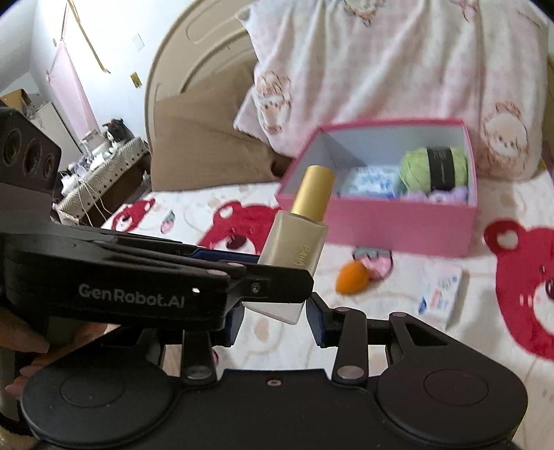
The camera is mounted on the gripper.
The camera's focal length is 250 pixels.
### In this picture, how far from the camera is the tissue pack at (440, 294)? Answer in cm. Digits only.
26.5

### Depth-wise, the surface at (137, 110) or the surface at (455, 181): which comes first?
surface at (455, 181)

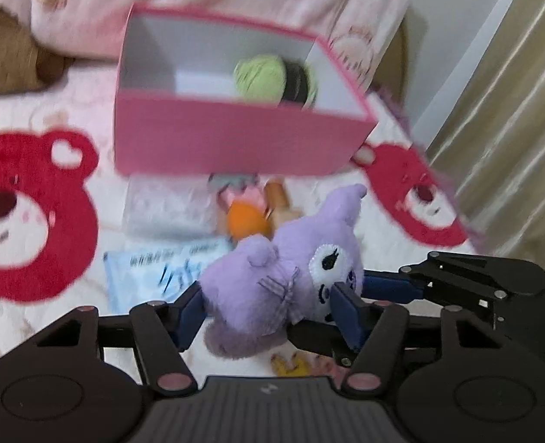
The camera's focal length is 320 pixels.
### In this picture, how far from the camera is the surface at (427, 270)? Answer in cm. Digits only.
17.6

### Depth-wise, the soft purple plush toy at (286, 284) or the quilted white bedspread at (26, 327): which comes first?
soft purple plush toy

